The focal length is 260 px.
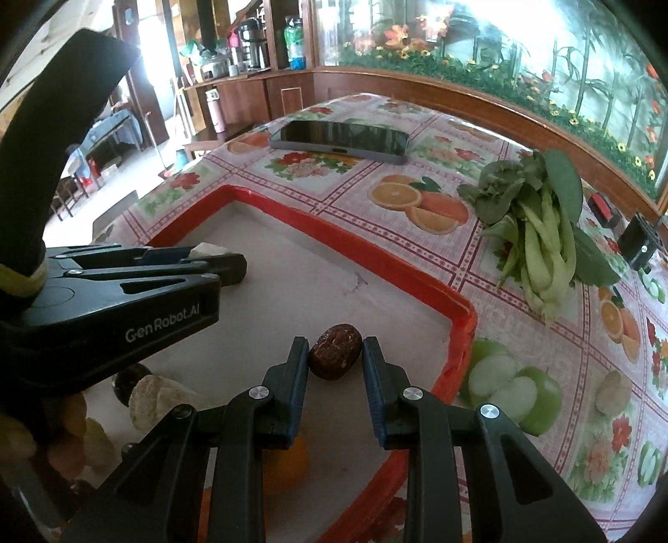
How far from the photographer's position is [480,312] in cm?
14.0

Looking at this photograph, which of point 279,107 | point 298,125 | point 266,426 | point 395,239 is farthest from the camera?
point 279,107

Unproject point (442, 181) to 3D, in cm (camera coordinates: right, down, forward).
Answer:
(11.1, -9.8, 22.7)

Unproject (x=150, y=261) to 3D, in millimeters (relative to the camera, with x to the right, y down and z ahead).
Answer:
(-106, -10, 122)

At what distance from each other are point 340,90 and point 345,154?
1.032m

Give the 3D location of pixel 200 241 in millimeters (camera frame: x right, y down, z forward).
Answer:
(-102, -29, 179)

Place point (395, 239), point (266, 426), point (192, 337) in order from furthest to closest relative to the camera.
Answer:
point (395, 239) → point (192, 337) → point (266, 426)

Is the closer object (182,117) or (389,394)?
(389,394)

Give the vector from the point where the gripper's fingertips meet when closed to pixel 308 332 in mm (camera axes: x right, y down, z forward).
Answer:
(-14, -7, 8)

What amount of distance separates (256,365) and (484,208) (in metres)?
0.208

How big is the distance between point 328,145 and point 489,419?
0.280 m

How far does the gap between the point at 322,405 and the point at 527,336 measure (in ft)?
0.434

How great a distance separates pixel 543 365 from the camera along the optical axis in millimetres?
113

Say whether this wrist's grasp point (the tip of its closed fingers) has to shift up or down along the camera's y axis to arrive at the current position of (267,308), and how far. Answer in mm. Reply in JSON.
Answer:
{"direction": "up", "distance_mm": 19}

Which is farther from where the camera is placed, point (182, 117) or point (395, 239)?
point (182, 117)

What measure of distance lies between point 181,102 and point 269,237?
1994 mm

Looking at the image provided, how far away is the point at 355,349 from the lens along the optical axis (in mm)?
115

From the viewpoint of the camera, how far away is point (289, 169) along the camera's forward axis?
24.6 centimetres

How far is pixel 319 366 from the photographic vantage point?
0.110 m

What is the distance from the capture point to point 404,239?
7.06 inches

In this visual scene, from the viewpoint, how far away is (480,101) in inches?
26.59

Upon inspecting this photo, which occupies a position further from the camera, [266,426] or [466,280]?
[466,280]

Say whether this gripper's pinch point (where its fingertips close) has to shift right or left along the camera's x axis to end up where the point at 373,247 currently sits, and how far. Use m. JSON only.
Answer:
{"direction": "right", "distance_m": 0.021}

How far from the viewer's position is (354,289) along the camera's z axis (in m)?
0.152

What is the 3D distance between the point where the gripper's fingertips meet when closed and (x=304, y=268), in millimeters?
57

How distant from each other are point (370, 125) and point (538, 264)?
0.284 meters

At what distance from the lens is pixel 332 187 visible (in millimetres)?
223
